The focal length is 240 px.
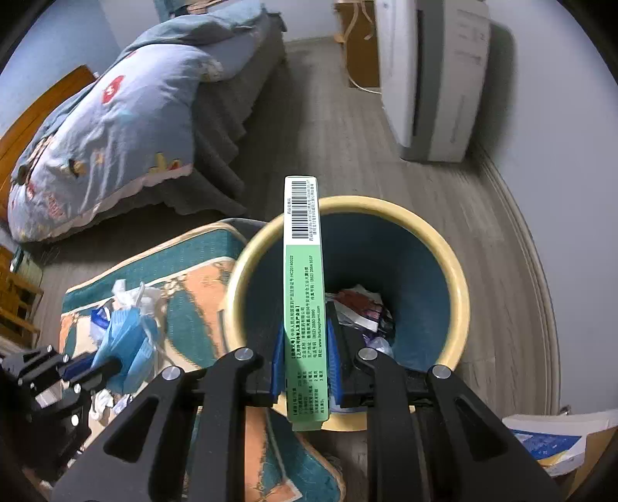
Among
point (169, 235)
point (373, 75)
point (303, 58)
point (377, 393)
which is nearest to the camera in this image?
point (377, 393)

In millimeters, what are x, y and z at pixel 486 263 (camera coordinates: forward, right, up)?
(469, 452, -25)

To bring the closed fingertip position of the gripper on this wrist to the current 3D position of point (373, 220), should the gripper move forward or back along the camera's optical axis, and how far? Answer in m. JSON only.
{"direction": "forward", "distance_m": 0.161}

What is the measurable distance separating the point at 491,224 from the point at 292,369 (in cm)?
68.7

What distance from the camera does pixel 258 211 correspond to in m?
0.666

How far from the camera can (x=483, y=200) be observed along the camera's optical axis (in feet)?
1.823

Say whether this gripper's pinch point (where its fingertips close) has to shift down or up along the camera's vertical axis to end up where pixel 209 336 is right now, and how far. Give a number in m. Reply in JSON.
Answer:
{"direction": "down", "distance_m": 0.065}

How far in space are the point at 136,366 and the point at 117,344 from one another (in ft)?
0.075

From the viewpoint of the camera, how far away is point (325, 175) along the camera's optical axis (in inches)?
27.26

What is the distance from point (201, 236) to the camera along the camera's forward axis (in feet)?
1.108

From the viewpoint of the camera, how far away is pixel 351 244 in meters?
0.338

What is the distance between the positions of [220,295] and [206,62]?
1.423ft

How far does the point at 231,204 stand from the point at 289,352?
546 mm

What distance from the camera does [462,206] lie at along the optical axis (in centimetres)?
55.9

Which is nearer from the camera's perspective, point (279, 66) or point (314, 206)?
point (314, 206)

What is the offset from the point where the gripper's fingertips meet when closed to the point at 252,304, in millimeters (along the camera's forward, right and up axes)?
(140, -64, -23)

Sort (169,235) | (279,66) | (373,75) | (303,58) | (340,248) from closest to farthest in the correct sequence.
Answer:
(340,248), (169,235), (373,75), (279,66), (303,58)

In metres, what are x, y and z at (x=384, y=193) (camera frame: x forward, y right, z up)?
(0.623, 0.218, 0.167)

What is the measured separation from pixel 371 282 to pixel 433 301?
0.518 feet

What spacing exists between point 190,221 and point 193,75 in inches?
19.24

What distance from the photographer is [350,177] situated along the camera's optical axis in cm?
67.3

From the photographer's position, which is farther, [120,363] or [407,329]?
[407,329]

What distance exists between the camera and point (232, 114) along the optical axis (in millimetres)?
593

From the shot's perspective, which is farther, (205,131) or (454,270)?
(205,131)

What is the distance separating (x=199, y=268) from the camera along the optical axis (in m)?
0.310

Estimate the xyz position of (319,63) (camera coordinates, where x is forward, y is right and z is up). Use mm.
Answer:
(1351, 102, 1411)

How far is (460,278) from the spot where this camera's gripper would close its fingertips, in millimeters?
183
